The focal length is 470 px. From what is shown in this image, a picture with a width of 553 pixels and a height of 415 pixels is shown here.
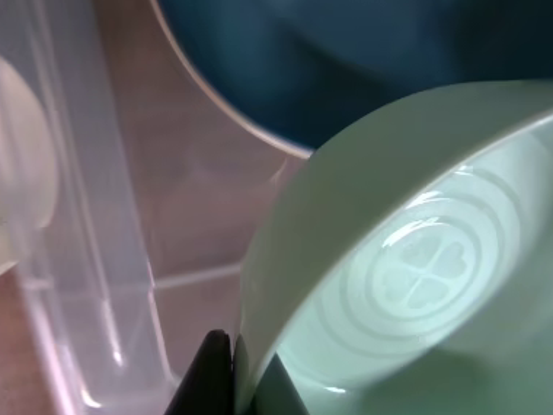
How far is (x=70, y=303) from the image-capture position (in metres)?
0.263

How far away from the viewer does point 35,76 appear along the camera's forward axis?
0.231m

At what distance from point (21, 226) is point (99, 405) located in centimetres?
12.0

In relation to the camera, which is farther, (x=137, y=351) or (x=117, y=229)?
(x=137, y=351)

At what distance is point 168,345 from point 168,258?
55 mm

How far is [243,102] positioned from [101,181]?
0.099 m

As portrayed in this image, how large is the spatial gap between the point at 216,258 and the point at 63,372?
0.112m

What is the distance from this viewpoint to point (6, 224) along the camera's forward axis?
0.243 meters

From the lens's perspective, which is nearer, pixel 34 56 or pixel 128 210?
pixel 34 56

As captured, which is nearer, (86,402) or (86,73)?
(86,73)

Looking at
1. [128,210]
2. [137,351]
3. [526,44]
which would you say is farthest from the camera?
[137,351]

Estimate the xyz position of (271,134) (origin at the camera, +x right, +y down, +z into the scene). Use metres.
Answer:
(-0.003, -0.031, 0.201)

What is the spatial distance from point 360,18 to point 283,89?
55 millimetres

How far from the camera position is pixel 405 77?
244 mm

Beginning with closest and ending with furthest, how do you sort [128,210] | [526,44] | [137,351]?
[526,44] → [128,210] → [137,351]

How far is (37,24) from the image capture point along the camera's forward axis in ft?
0.737

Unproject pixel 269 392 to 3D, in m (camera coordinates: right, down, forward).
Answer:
(-0.001, 0.026, 0.068)

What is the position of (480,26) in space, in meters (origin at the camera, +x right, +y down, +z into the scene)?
(0.101, -0.090, 0.237)

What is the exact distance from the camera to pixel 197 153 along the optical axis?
25.9 cm

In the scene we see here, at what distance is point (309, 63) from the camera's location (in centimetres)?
23.4

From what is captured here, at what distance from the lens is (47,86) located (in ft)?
0.764

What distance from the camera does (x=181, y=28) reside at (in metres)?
0.185

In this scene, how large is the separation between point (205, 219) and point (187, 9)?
0.386ft
